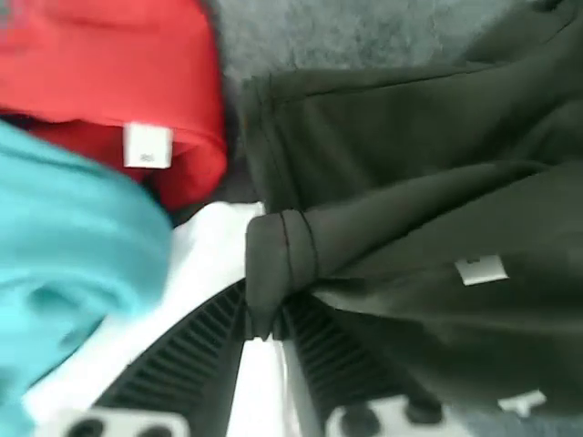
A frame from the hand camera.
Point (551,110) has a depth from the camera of 15.1 centimetres.
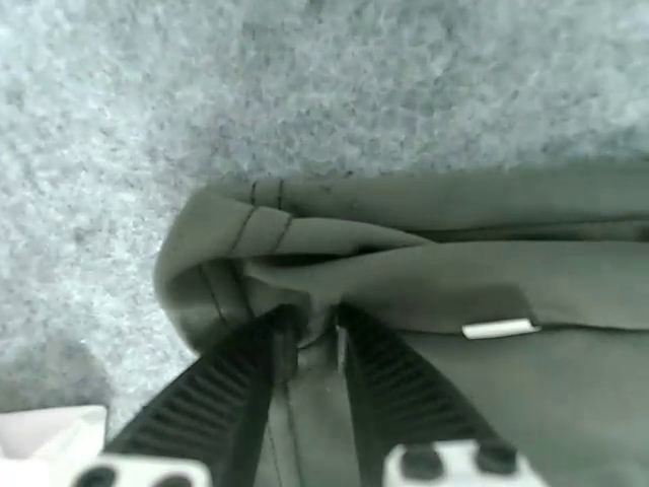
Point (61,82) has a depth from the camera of 11.3 centimetres.
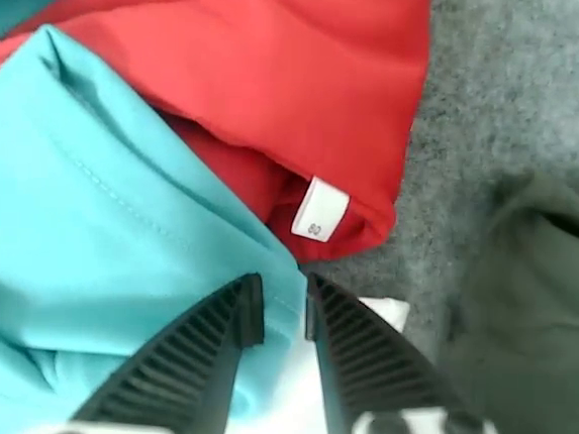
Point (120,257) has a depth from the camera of 12.6 centimetres.
